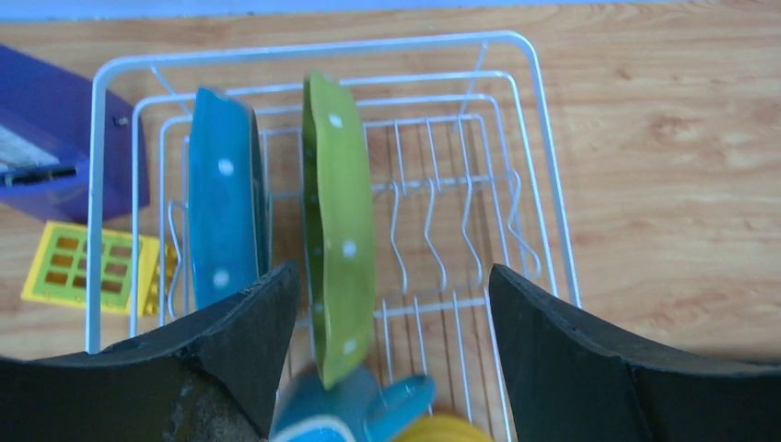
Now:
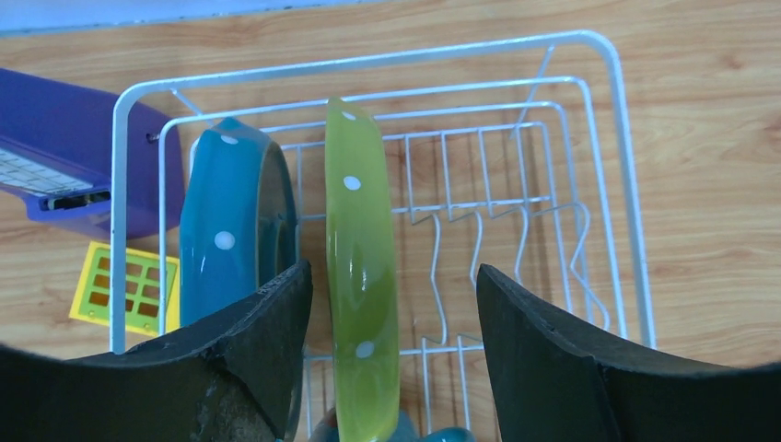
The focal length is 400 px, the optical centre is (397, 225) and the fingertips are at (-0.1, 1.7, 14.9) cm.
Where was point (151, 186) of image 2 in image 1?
[118, 167]
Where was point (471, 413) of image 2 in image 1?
[429, 373]
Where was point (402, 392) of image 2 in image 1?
[368, 358]
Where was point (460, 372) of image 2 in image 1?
[417, 333]
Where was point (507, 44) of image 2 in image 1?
[448, 41]
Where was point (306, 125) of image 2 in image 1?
[269, 112]
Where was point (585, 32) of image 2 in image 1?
[511, 33]
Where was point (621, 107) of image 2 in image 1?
[542, 100]
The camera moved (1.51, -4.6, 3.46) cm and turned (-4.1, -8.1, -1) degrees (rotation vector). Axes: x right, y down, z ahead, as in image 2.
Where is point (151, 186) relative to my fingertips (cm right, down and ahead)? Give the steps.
Match in image 1: (118, 167)
Lens distortion: small
Corrected for the turn = (118, 167) rotated by (4.1, 8.1, 1) degrees = (193, 139)
Parallax in y = 139 - 186 = -47 px
Pixels from centre = 139 - 225 = -86 px
Depth = (focal length * move down - pixels from centre * move ahead) / parallax = (400 * (-4.6) - (-86) * 3.46) / (-47) = (-1840 - (-297.56)) / (-47) = -1542.44 / (-47) = 32.8 cm
Right of the camera ≈ -20.5 cm
Down from the camera ≈ -3.2 cm
Offset = (right, down, depth) - fingertips = (-20.5, -3.2, 32.8) - (-0.1, 1.7, 14.9) = (-20.4, -4.9, 17.9) cm
Between the fingers? no
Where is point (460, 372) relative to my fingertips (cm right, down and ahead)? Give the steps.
Match in image 1: (417, 333)
Lens distortion: small
Corrected for the turn = (417, 333) rotated by (4.1, 8.1, 1) degrees = (472, 305)
Parallax in y = 305 - 372 = -67 px
Pixels from centre = 305 - 225 = 80 px
Depth = (focal length * move down - pixels from centre * move ahead) / parallax = (400 * (-4.6) - 80 * 3.46) / (-67) = (-1840 - 276.8) / (-67) = -2116.8 / (-67) = 31.6 cm
Right of the camera = (x - centre x) * depth / focal length = (460 - 397) * 31.6 / 400 = 5.0 cm
Down from the camera = (y - centre y) * depth / focal length = (372 - 225) * 31.6 / 400 = 11.6 cm
Offset = (right, down, depth) - fingertips = (5.0, 11.6, 31.6) - (-0.1, 1.7, 14.9) = (5.1, 9.9, 16.7) cm
Between the fingers? no
